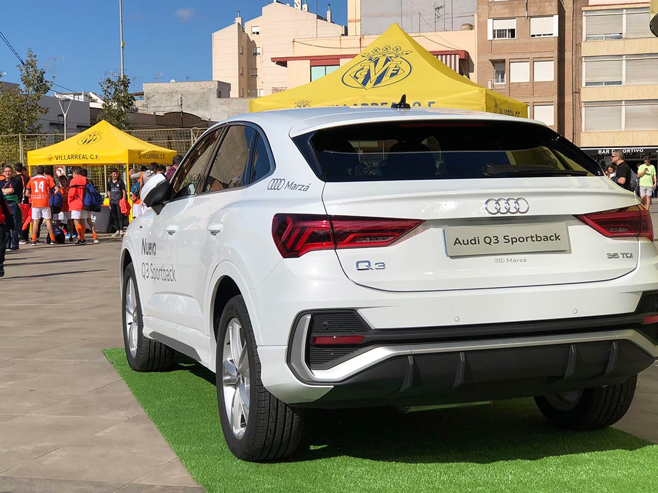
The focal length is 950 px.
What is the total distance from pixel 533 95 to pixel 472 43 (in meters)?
5.89

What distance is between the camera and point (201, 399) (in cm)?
574

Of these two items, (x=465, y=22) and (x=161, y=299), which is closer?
(x=161, y=299)

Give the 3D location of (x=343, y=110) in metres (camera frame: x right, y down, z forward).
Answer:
(0.08, -0.70, 4.90)

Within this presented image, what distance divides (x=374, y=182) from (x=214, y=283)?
3.51 ft

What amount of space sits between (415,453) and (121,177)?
79.5 feet

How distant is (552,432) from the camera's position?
488cm

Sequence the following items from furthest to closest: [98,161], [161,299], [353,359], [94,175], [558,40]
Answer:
[558,40] > [94,175] > [98,161] > [161,299] > [353,359]

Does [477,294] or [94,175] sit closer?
[477,294]

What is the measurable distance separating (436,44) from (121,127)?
27525 millimetres

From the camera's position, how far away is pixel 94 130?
981 inches

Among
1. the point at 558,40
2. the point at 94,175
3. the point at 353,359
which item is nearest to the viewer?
the point at 353,359

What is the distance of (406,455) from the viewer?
14.6 ft

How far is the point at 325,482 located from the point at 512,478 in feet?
2.60

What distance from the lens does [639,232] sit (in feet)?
13.6

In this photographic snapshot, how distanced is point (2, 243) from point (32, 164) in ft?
36.1

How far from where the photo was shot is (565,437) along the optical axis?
4.77m

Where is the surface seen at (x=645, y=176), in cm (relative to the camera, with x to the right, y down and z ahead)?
(892, -197, 2687)

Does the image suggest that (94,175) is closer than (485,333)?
No

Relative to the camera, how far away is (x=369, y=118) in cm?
432

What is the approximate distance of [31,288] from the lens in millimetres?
13222

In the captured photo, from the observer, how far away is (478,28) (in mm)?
67906

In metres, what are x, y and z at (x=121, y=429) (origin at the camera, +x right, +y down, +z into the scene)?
(-1.11, 0.98, 5.12)
